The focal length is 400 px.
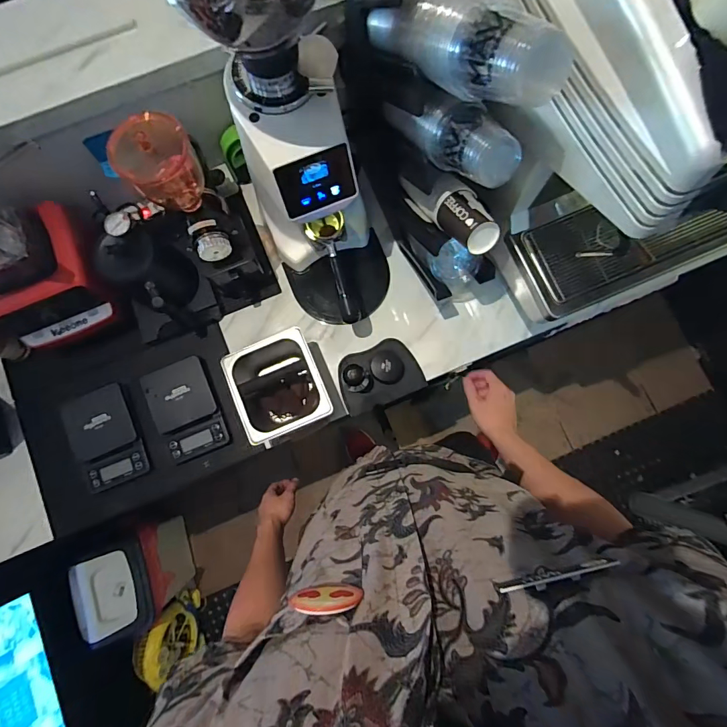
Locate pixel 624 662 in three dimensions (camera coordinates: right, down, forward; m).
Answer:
(0.137, 0.158, 0.208)

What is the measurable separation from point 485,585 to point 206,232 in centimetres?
63.6

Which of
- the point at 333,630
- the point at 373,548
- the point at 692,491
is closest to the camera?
the point at 333,630

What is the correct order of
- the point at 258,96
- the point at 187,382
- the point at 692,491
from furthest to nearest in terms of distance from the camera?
the point at 692,491 > the point at 187,382 > the point at 258,96

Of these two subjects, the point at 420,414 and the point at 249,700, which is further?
the point at 420,414

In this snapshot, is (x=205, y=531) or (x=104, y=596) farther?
(x=205, y=531)

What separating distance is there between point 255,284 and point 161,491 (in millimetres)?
477

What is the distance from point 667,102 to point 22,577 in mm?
1512

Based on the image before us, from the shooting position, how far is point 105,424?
796 mm

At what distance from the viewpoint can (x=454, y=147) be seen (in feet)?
1.623

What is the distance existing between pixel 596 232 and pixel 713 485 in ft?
4.193

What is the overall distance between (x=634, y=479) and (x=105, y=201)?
1.824 m

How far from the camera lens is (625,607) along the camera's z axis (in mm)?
237

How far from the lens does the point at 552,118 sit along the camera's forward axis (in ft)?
1.532

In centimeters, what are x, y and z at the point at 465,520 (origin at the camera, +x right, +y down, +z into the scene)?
(9.5, 14.6, 37.0)

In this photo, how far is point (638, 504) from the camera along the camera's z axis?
56.23 inches

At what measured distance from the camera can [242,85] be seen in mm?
533

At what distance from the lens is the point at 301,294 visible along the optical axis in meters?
0.851

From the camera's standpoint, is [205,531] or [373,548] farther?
[205,531]

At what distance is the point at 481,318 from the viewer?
839 mm

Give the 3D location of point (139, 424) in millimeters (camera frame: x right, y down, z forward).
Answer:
(-447, 121, 790)

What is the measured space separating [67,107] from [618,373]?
1.713 meters

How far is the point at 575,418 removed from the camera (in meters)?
1.508
